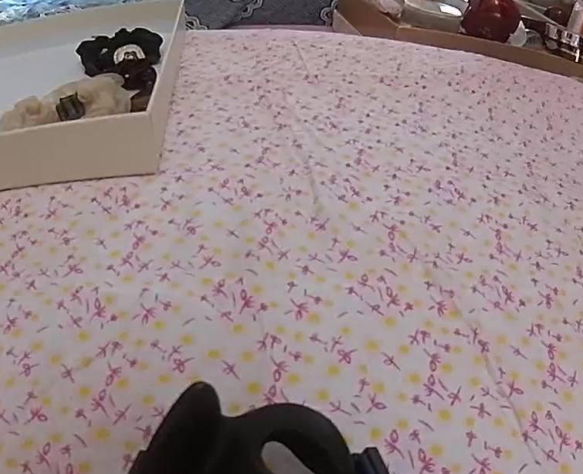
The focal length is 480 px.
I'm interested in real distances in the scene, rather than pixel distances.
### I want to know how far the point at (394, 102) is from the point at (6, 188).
24.3 centimeters.

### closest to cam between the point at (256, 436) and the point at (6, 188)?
The point at (256, 436).

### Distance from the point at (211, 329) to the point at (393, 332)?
6.5 centimeters.

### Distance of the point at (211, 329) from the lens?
16.2 centimeters.

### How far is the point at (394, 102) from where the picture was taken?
31.0 centimeters.

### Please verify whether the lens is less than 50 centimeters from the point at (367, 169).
Yes.

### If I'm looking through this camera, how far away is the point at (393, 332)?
16.6 centimeters.

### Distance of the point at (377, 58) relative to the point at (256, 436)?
33.4 centimeters.

